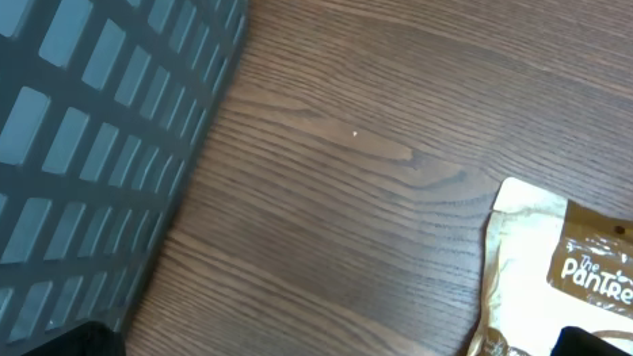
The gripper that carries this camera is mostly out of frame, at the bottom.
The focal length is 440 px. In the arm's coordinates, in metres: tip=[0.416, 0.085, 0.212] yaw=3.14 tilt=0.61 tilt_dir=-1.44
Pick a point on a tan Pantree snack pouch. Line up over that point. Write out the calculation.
Tan Pantree snack pouch: at (593, 272)
Where the gripper would land: (355, 288)
Offset right in the image: about 0.150 m
Offset up in the image: about 0.012 m
Image right, in the arm's axes = (cos(yaw), sin(yaw)) = (cos(3.14), sin(3.14)) = (-1.000, 0.002)
Image up, in the arm's axes = (-sin(yaw), cos(yaw)) = (-0.002, -1.000)
Move = offset right * image right + offset up * image up = 0.150 * (-1.000, 0.002) + 0.012 * (-0.002, -1.000) = (-0.150, -0.012) m
New position = tip + move = (0.416, 0.085) + (-0.150, -0.012) = (0.266, 0.073) m
Distance to move = sqrt((-0.150)^2 + (-0.012)^2) = 0.150 m
Lined up to begin with (within 0.02 m)? 0.150 >= 0.02, so no
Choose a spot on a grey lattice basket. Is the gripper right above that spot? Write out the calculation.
Grey lattice basket: at (65, 46)
Where the gripper would land: (355, 288)
Offset right in the image: about -0.093 m
Offset up in the image: about 0.091 m
Image right, in the arm's axes = (cos(yaw), sin(yaw)) = (cos(3.14), sin(3.14)) = (-1.000, 0.002)
Image up, in the arm's axes = (-sin(yaw), cos(yaw)) = (-0.002, -1.000)
Move = offset right * image right + offset up * image up = -0.093 * (-1.000, 0.002) + 0.091 * (-0.002, -1.000) = (0.093, -0.091) m
New position = tip + move = (0.416, 0.085) + (0.093, -0.091) = (0.509, -0.006) m
Distance to move = sqrt(0.093^2 + (-0.091)^2) = 0.130 m
Lined up (within 0.02 m)? 0.130 >= 0.02, so no
